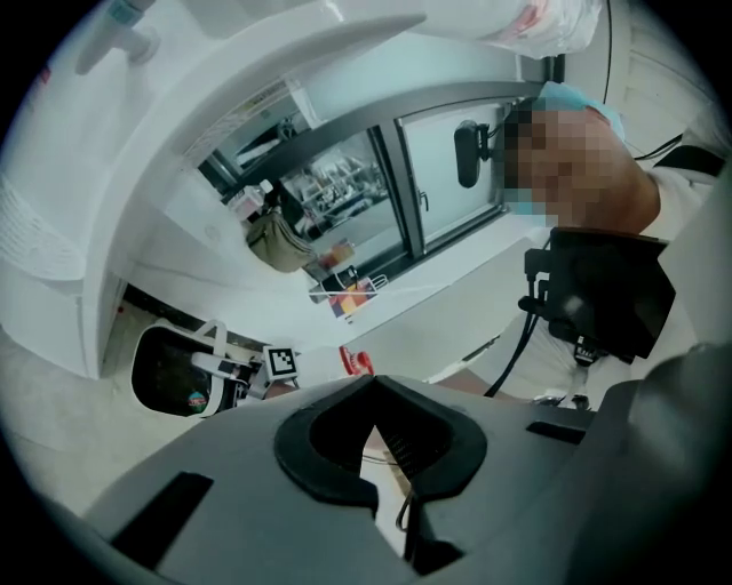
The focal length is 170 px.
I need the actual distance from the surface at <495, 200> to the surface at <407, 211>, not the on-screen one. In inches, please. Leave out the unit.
35.2
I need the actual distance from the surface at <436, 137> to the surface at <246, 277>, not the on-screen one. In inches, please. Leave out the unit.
40.1
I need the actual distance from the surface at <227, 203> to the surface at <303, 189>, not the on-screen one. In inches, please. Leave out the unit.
18.5
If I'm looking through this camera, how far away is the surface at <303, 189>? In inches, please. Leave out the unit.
32.6
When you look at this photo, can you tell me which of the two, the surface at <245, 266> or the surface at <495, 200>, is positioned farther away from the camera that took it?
surface at <495, 200>
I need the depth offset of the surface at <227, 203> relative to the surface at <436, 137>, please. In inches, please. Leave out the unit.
-7.3
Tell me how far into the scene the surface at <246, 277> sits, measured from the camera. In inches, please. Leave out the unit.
19.2
